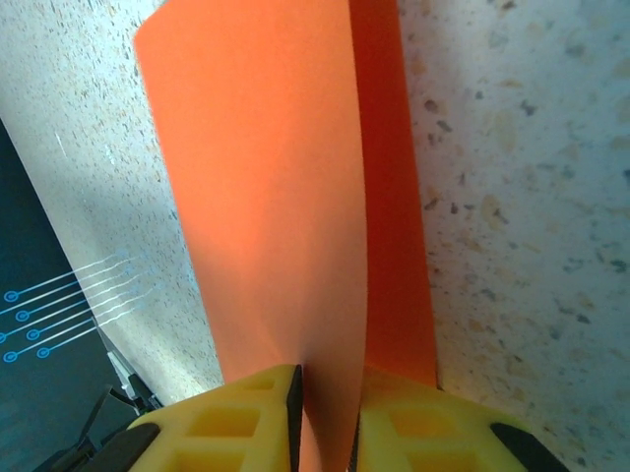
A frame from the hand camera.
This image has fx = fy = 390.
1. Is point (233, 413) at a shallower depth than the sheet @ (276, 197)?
yes
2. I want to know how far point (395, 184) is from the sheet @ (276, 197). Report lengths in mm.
About 34 mm, straight-line.
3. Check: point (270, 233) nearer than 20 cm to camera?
yes
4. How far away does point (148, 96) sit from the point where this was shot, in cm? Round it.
Maybe 14 cm.
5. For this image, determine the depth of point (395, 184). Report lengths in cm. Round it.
That's 7 cm.
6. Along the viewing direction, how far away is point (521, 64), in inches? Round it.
2 in, roughly.
